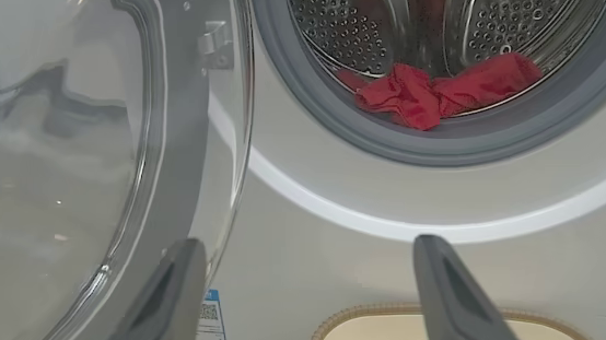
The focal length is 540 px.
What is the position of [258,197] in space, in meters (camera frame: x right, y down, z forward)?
(-0.043, 0.027, 0.532)

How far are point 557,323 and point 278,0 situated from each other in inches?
17.25

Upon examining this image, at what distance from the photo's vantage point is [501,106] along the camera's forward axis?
477 mm

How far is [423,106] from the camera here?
0.52 m

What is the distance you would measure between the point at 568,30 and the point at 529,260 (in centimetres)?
22.4

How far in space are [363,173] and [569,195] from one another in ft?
0.62

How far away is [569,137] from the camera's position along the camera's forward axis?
472mm

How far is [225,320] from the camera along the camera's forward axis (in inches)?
23.89

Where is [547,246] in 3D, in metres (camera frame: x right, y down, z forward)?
(0.238, 0.075, 0.516)

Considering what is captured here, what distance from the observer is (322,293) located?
57.1 cm

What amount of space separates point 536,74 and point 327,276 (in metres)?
0.28

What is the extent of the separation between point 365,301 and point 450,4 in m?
0.42

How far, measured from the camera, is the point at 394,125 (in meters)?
0.50

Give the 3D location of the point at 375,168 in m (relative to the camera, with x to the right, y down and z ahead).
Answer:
(0.070, -0.001, 0.514)

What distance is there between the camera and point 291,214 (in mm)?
539

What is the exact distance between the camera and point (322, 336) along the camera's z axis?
56.5 centimetres

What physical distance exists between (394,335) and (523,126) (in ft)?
0.87

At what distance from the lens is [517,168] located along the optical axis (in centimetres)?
49.4
